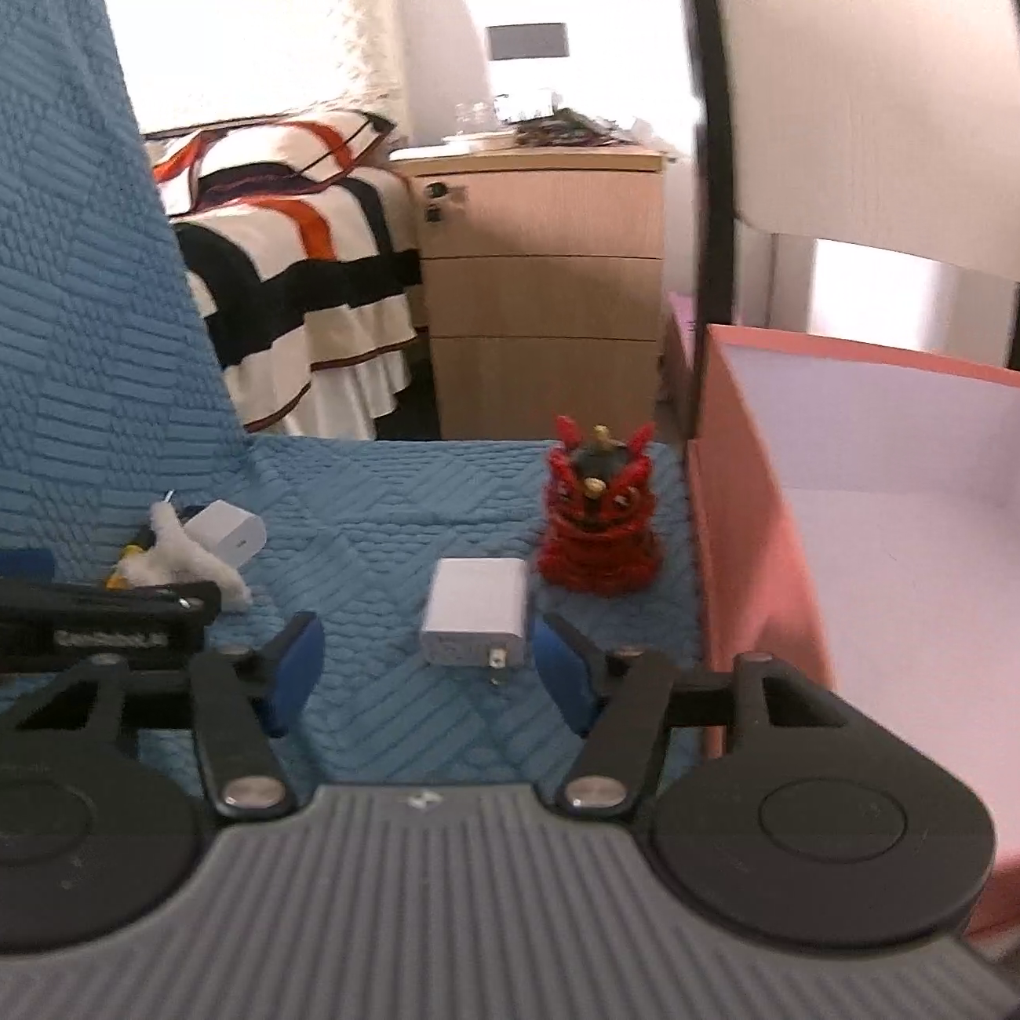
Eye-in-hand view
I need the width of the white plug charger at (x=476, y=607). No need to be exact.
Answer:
About 5 centimeters
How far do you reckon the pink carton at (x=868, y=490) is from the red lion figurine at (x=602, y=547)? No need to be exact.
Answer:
About 25 centimeters
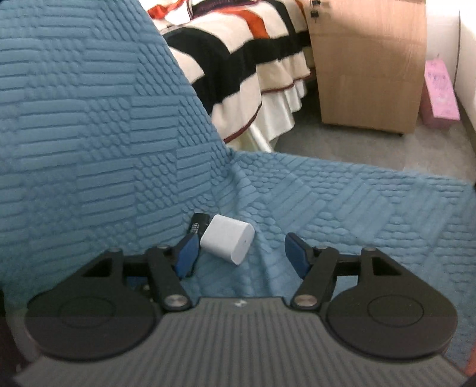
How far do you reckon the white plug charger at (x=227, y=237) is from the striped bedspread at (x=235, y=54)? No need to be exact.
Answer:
About 39 centimeters
